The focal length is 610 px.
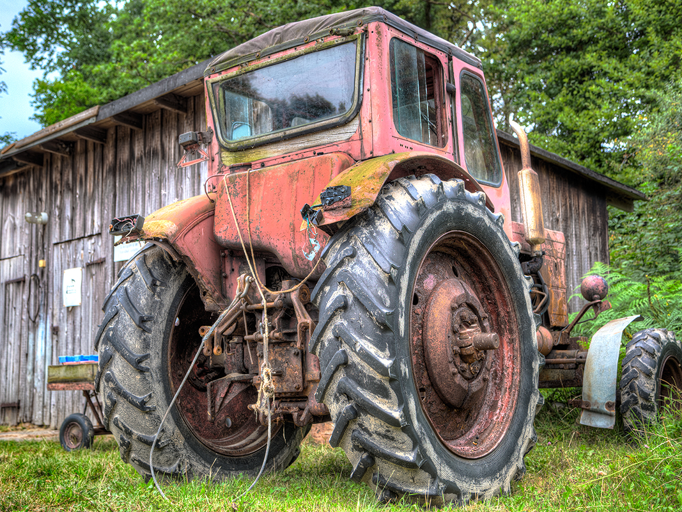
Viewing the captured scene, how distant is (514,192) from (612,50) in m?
9.70

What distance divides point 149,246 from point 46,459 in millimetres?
2247

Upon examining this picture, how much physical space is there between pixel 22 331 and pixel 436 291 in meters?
8.96

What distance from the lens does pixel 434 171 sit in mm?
3735

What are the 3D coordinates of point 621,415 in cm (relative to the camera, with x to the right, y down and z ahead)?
(229, 130, 498)

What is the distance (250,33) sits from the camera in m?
16.1

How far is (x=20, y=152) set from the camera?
379 inches

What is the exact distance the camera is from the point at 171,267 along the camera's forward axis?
3749mm

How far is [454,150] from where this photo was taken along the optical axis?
407cm

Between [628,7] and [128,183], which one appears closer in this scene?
[128,183]

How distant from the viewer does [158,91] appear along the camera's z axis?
764cm

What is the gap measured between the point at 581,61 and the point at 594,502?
15.9 m

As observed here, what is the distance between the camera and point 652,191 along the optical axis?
37.3 ft

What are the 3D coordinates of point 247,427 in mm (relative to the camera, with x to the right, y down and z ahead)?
(-605, 1105, 3929)

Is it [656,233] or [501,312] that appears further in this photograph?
[656,233]

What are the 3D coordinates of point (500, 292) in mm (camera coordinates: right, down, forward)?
(960, 221, 3665)

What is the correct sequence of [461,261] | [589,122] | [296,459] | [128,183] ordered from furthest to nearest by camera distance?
[589,122], [128,183], [296,459], [461,261]

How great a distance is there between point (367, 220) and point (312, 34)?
4.62 feet

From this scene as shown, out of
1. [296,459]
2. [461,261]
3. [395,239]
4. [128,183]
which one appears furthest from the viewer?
[128,183]

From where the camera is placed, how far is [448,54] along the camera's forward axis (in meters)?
4.10

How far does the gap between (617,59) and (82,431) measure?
15409mm

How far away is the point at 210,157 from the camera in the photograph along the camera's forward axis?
419 cm

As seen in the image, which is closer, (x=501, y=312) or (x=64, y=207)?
(x=501, y=312)
